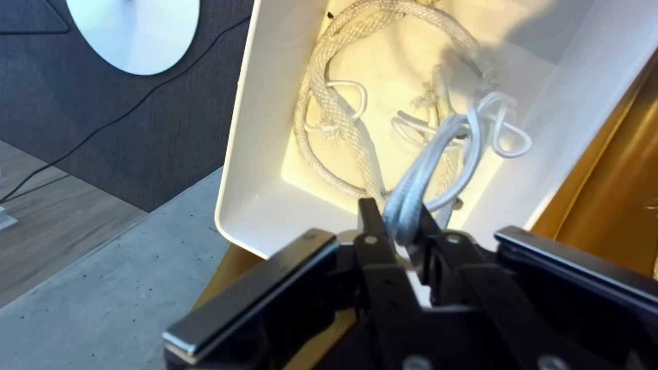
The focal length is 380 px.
Depth comparison between the spot at pixel column 47, row 76 and the spot at pixel column 423, row 20: which is farther?
The spot at pixel column 47, row 76
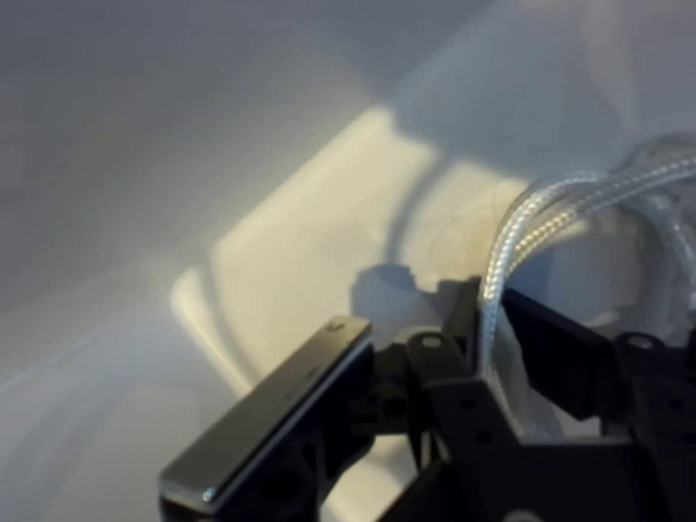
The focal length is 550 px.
Depth comparison between the spot at pixel column 667, row 89 and the spot at pixel column 239, row 235: which is farther?
The spot at pixel column 239, row 235
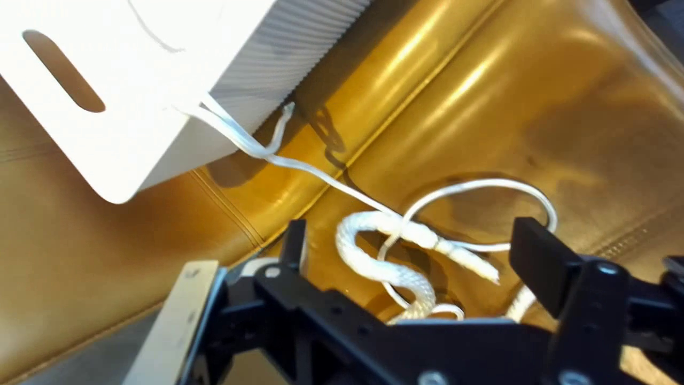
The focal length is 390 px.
Depth comparison between the spot at pixel column 54, row 200 and the spot at pixel column 343, row 281: which is farther?
The spot at pixel column 343, row 281
